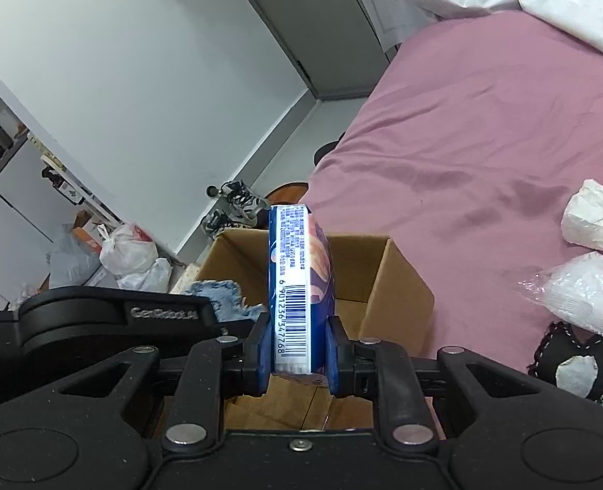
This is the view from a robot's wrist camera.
> Depth-wise, which is further back, the white wad seen at <592, 219> or pixel <195, 110>? Answer in a sentence.
That would be pixel <195, 110>.
> Report the depth value at pixel <379, 96>. Give it in mm. Answer in a sentence.
The camera is 486 millimetres from pixel <379, 96>.
> Where along the depth axis is pixel <468, 292>, counting from the camera in mm? Tell me briefly.
Roughly 262 millimetres.
